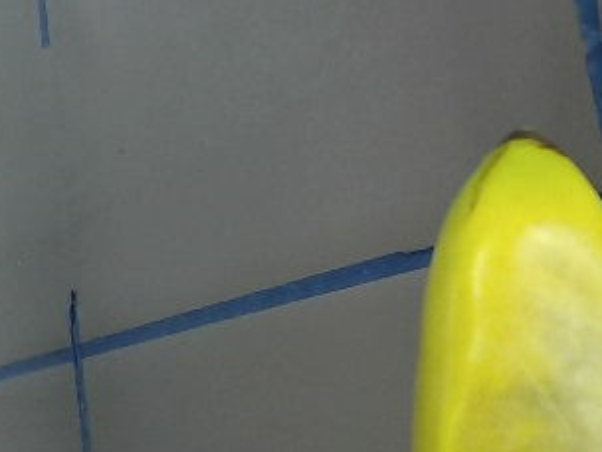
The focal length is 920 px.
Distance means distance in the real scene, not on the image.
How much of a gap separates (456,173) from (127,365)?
0.890 ft

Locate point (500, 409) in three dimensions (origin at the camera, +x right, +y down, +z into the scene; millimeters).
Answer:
(29, 27, 133)

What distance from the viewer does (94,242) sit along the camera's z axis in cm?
59.6

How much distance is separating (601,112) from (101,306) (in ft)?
1.187

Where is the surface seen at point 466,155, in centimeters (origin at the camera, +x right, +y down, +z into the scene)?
(6.8, -2.9, 37.2)

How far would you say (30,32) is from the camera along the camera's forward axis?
26.20 inches

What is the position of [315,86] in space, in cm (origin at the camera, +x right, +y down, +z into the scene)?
(0.7, -6.7, 44.4)

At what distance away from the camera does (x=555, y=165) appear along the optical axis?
0.153m

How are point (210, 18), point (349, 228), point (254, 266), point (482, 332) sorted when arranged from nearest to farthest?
1. point (482, 332)
2. point (349, 228)
3. point (254, 266)
4. point (210, 18)

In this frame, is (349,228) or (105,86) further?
(105,86)

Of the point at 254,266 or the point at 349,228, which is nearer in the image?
the point at 349,228

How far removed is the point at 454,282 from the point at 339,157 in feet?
0.944

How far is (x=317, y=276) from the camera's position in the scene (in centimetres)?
44.0

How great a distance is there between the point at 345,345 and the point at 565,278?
291mm

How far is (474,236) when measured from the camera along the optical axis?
0.477 feet

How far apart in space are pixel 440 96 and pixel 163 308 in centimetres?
22.9

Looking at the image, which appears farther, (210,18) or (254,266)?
(210,18)

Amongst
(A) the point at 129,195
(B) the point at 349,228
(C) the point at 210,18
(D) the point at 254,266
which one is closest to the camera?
(B) the point at 349,228

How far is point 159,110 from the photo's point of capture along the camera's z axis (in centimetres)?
54.3

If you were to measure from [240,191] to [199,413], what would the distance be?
12.4 cm

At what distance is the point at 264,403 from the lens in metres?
0.467

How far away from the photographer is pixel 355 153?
422 millimetres

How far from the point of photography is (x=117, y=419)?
1.876 feet
